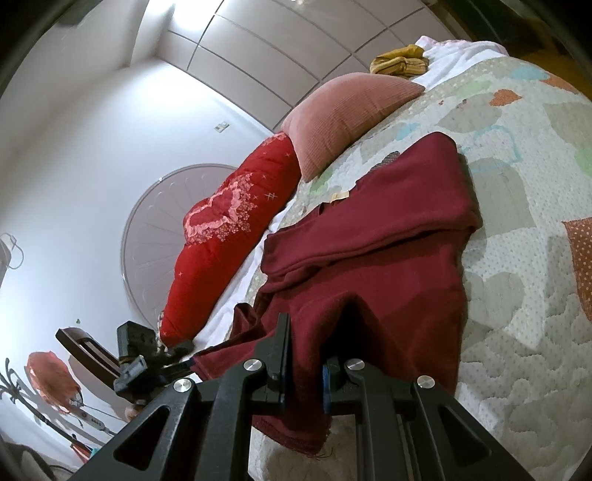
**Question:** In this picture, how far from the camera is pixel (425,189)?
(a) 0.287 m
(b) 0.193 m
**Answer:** b

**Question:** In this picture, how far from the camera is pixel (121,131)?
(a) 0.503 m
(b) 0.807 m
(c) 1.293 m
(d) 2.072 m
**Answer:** c

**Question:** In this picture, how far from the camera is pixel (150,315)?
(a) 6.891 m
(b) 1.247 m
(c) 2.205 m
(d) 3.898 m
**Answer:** b

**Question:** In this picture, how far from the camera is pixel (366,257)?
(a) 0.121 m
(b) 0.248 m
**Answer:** b

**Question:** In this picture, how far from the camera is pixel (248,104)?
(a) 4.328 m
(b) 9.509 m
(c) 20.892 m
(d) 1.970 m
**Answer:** d

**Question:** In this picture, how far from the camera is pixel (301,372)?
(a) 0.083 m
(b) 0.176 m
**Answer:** a

